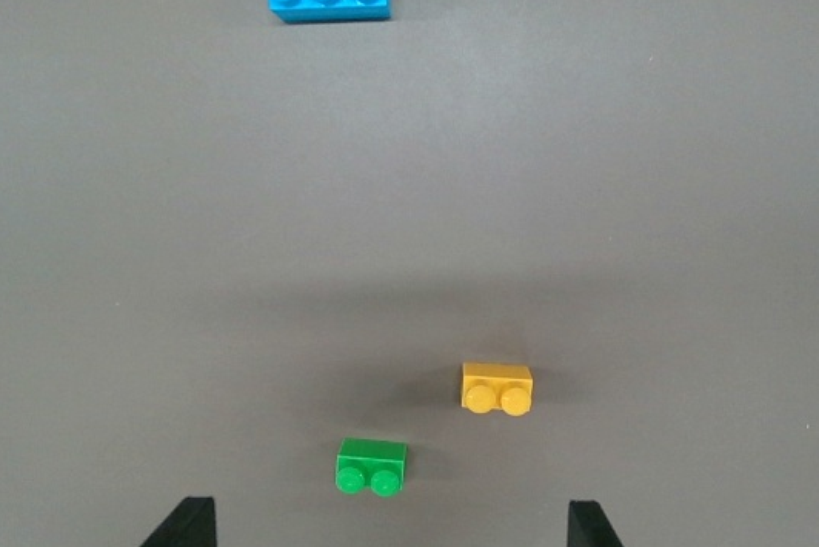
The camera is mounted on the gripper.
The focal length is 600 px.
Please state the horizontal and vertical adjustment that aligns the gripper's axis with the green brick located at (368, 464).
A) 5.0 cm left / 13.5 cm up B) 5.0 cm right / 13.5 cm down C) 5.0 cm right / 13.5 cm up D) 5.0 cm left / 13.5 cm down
D) 5.0 cm left / 13.5 cm down

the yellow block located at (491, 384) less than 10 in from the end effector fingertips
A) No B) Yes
A) No

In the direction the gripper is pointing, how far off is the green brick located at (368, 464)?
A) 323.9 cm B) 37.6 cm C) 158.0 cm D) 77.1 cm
B) 37.6 cm

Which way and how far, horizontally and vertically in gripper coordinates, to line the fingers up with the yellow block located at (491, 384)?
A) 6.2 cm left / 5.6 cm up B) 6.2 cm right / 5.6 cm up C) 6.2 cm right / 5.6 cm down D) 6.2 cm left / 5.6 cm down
C) 6.2 cm right / 5.6 cm down

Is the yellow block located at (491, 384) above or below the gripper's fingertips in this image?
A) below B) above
B) above

